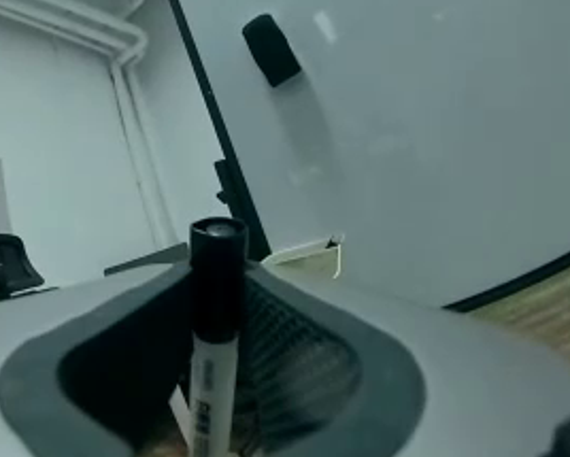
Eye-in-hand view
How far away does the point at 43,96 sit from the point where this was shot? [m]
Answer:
about 1.719 m
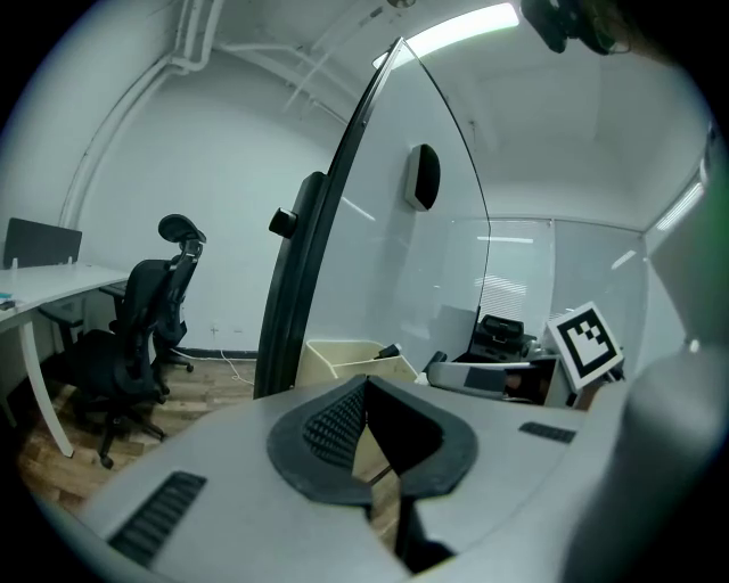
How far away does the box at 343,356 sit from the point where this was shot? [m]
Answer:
about 0.203 m
